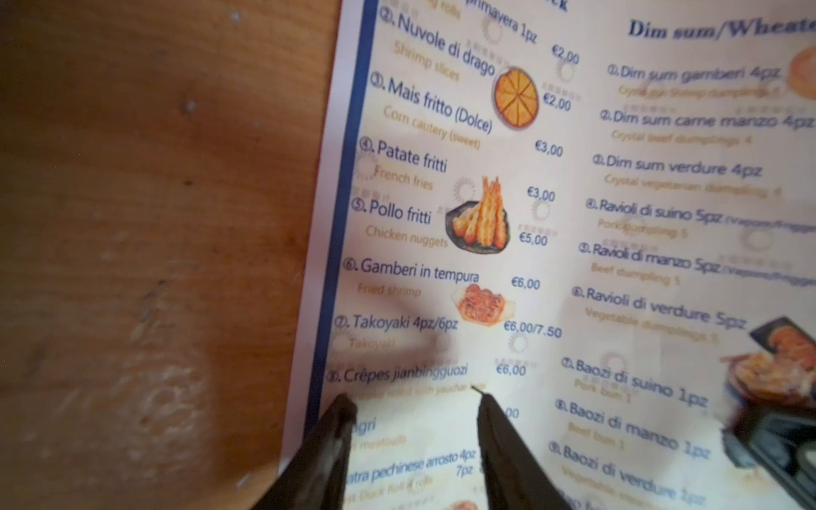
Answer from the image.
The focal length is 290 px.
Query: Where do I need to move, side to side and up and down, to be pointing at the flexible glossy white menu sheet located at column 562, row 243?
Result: right: 6 centimeters / up: 4 centimeters
